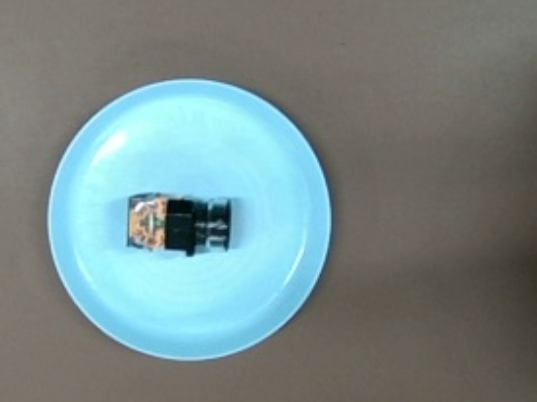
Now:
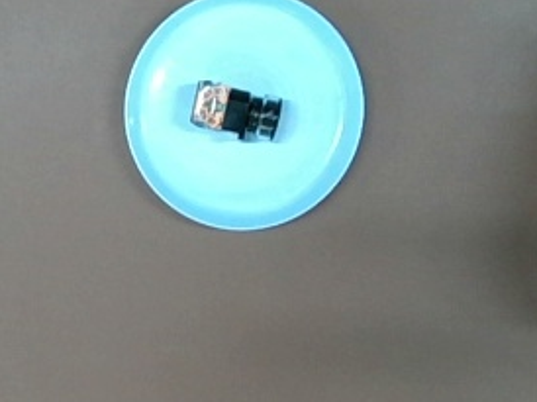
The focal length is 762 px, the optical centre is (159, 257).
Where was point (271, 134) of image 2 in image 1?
[224, 243]
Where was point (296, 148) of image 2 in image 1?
[258, 250]
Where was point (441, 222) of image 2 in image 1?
[446, 306]
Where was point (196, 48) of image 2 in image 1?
[120, 156]
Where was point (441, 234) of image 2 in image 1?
[448, 320]
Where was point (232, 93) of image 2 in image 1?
[170, 205]
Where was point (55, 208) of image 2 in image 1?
out of view
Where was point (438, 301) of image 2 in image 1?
[457, 397]
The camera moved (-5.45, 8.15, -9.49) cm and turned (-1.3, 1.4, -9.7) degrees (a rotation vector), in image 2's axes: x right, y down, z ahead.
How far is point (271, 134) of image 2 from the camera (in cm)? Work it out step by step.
In image 1: (224, 243)
Lens distortion: small
With the camera's turn undone = (224, 243) rotated by (1.3, -1.4, 9.7) degrees = (208, 235)
Disparity in y = 235 - 134 = 101 px
Pixels from centre = 235 - 257 = -22 px
Depth = (focal length * move down - pixels from centre * move ahead) / disparity = (762 * 8.15 - (-22) * (-9.49)) / 101 = (6210.3 - 208.78) / 101 = 6001.52 / 101 = 59.4 cm
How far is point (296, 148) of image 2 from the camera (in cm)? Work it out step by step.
In image 1: (258, 250)
Lens distortion: small
With the camera's turn undone = (258, 250) rotated by (1.3, -1.4, 9.7) degrees = (240, 248)
Disparity in y = 248 - 148 = 100 px
Pixels from centre = 248 - 257 = -9 px
Depth = (focal length * move down - pixels from centre * move ahead) / disparity = (762 * 8.15 - (-9) * (-9.49)) / 100 = (6210.3 - 85.41) / 100 = 6124.89 / 100 = 61.2 cm
